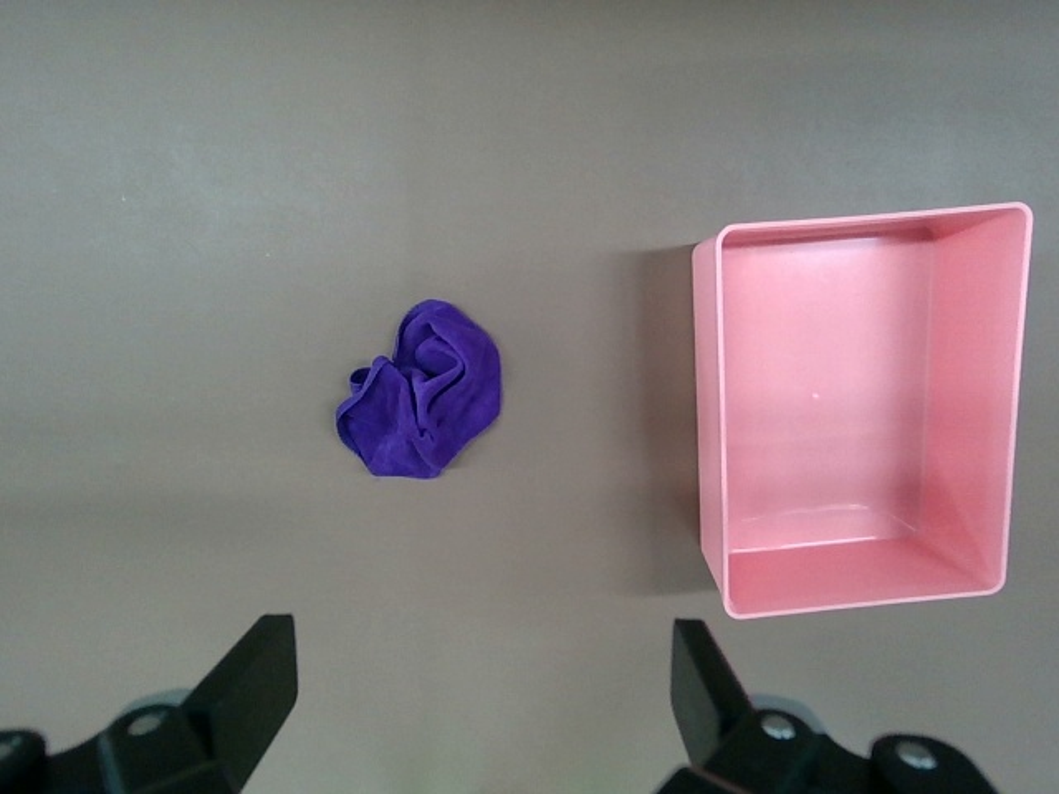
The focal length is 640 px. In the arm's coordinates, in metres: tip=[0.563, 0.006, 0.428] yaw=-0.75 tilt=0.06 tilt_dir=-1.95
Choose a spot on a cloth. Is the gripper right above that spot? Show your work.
Cloth: pixel (417, 406)
Spot straight below the gripper: (507, 385)
Error right in the image ≈ -0.076 m
Error up in the image ≈ -0.011 m
Image right, in the arm's axes = (cos(yaw), sin(yaw)) = (cos(-0.75), sin(-0.75)) = (0.732, -0.682)
Image up, in the arm's axes = (-sin(yaw), cos(yaw)) = (0.682, 0.732)
Move = error right × image right + error up × image up = -0.076 × (0.732, -0.682) + (-0.011) × (0.682, 0.732) = (-0.063, 0.044) m
Goal = tip + move = (0.563, 0.006) + (-0.063, 0.044) = (0.500, 0.050) m
Distance to move = √((-0.063)² + 0.044²) = 0.077 m
Lined up (within 0.02 m)? 0.077 ≥ 0.02, so no
